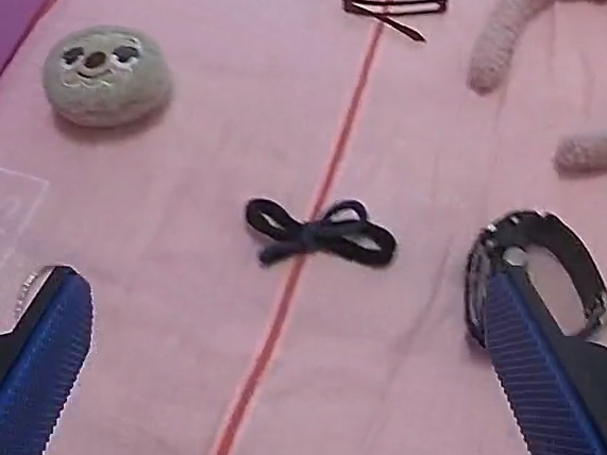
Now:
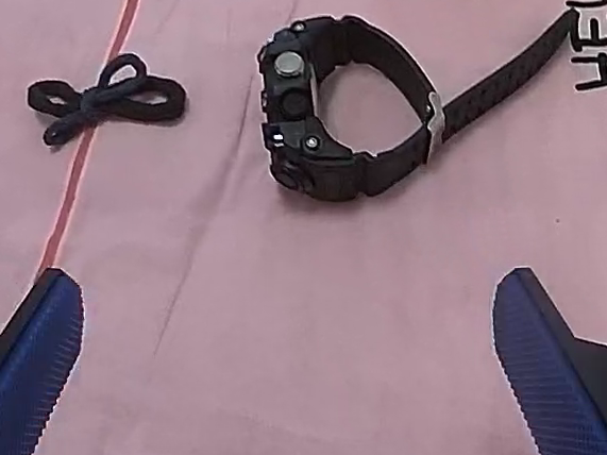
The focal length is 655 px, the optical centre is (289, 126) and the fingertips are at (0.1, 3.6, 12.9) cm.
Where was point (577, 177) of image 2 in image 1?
out of view
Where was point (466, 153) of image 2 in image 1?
out of view
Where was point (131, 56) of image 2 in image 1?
[354, 202]
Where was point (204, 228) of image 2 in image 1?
[401, 363]
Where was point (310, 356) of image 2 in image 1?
out of view
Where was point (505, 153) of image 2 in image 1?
out of view
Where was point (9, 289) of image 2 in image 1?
[216, 392]
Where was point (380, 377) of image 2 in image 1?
out of view
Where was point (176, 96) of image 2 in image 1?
[387, 245]
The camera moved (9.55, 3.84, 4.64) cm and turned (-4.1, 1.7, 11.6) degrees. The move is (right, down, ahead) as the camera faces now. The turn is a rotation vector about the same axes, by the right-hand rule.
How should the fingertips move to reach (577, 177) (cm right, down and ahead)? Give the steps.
Same point in image 1: out of view, so can't triangulate
Estimated depth ≈ 22.4 cm
Right of the camera ≈ 10.6 cm
Down from the camera ≈ 1.9 cm
From the fingertips = (right, down, depth) - fingertips = (10.6, 1.9, 22.4) - (0.1, 3.6, 12.9) = (10.5, -1.7, 9.5) cm
Between the fingers? no
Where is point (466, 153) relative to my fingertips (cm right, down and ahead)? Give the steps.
Same point in image 1: out of view, so can't triangulate
Estimated depth ≈ 23.8 cm
Right of the camera ≈ 6.6 cm
Down from the camera ≈ 1.0 cm
From the fingertips = (right, down, depth) - fingertips = (6.6, 1.0, 23.8) - (0.1, 3.6, 12.9) = (6.5, -2.6, 10.9) cm
Between the fingers? no
